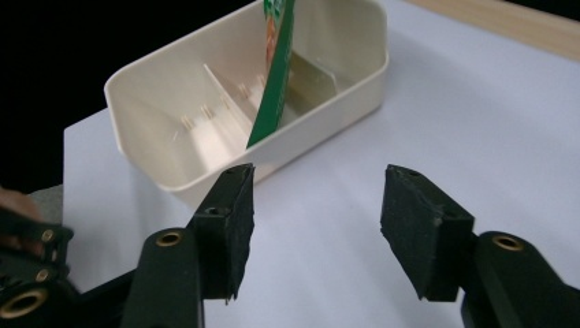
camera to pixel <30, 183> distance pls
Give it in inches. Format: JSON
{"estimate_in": 43.0}
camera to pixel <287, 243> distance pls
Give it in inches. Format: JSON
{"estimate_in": 9.2}
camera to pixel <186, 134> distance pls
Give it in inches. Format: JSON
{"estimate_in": 13.2}
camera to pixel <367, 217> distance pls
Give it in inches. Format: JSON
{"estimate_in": 9.1}
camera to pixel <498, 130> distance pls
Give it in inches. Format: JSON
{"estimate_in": 9.9}
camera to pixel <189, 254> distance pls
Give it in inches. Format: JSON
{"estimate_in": 2.5}
